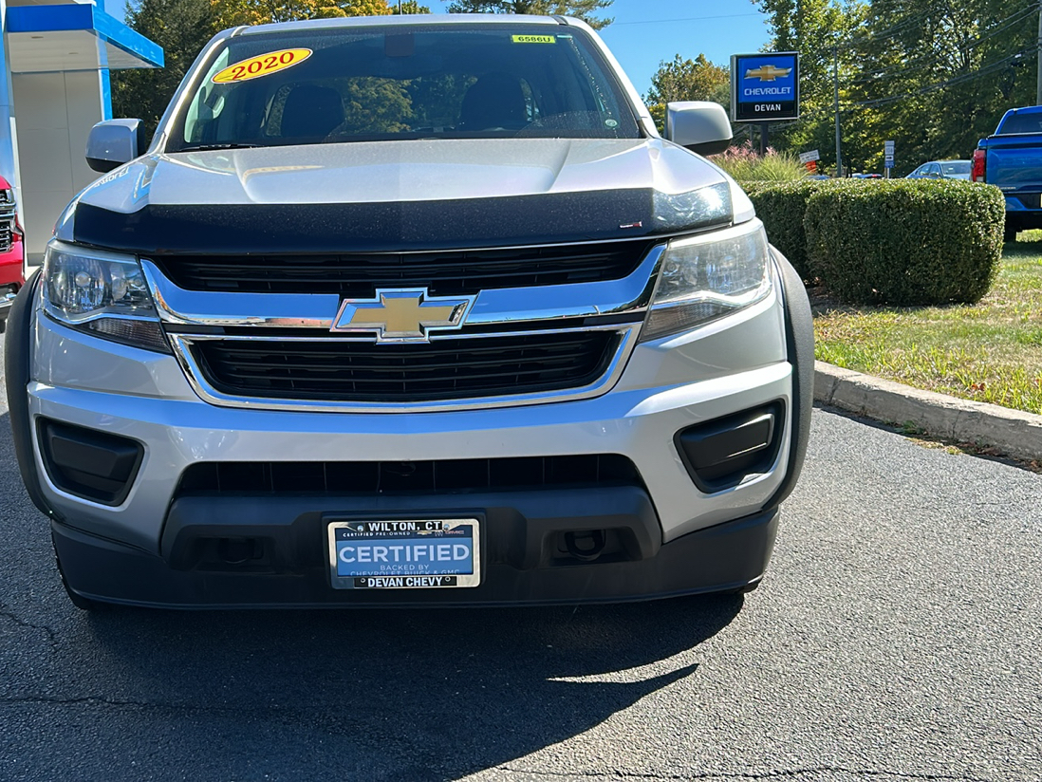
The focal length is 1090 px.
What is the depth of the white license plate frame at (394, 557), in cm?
230.7
